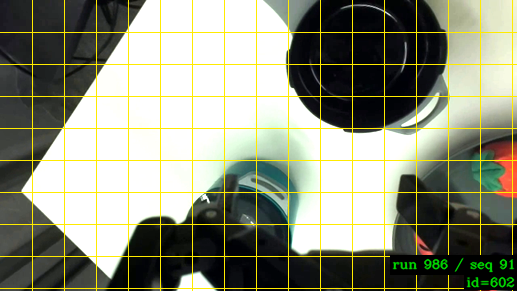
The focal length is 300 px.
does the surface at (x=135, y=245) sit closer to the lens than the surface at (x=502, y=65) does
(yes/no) Yes
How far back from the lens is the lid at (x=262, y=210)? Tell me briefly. The distance between the lens and the lid at (x=262, y=210) is 0.289 m.
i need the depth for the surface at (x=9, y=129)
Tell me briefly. Looking through the camera, the surface at (x=9, y=129) is about 1.091 m away.
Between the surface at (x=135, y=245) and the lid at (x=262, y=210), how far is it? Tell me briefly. Measured in 3D, the distance from the lid at (x=262, y=210) to the surface at (x=135, y=245) is 0.200 m.
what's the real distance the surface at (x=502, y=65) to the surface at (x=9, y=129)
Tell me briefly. Taking depth into account, the surface at (x=502, y=65) and the surface at (x=9, y=129) are 1.404 m apart.
